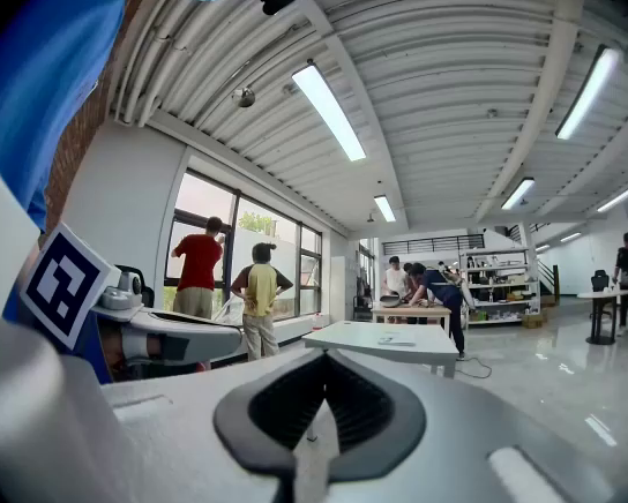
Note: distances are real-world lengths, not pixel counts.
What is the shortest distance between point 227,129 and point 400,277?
349.1cm

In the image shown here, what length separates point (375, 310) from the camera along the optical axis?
2.123 meters

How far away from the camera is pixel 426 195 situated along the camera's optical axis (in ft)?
10.111

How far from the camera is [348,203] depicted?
3.746 metres

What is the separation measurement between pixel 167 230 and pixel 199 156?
39.61 inches

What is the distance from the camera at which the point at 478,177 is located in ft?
7.112

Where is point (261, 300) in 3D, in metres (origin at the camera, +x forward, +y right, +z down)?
(1.632, -0.518, 0.474)

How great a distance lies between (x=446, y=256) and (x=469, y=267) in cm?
162.2

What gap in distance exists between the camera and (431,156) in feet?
6.667

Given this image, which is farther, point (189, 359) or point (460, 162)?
point (460, 162)

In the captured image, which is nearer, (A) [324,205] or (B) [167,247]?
(B) [167,247]

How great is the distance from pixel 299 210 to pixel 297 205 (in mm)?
124

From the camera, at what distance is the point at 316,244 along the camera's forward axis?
4.707 metres

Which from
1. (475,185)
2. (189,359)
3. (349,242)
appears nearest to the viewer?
(189,359)

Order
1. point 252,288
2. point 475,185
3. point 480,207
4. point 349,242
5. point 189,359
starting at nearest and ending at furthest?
point 189,359
point 252,288
point 475,185
point 480,207
point 349,242

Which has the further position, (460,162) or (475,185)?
(475,185)

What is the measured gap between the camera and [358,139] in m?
1.635

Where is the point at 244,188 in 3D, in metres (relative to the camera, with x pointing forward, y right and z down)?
(2.682, -1.132, -1.024)

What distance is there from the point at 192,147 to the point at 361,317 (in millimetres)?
4826

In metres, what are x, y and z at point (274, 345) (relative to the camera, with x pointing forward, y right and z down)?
(1.754, -0.454, 1.035)

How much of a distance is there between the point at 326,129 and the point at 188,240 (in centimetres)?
189.7

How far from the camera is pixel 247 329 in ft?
5.211

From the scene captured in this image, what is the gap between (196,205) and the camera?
220.0cm
